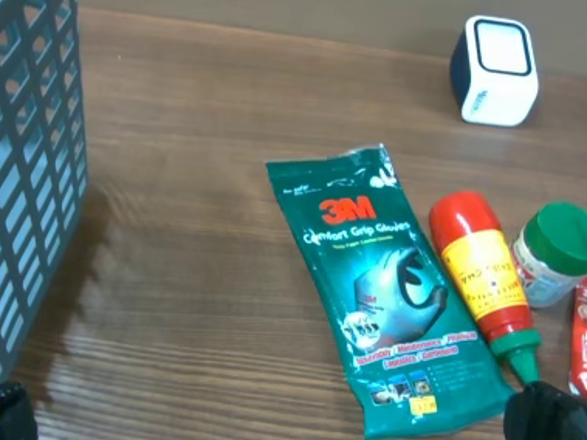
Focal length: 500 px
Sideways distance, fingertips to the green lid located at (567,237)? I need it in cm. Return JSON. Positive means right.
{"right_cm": 24.5}
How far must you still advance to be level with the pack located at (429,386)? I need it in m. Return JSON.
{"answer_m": 0.225}
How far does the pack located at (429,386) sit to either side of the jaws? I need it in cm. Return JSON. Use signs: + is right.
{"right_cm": 11.6}
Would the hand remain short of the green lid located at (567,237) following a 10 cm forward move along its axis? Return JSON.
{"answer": true}
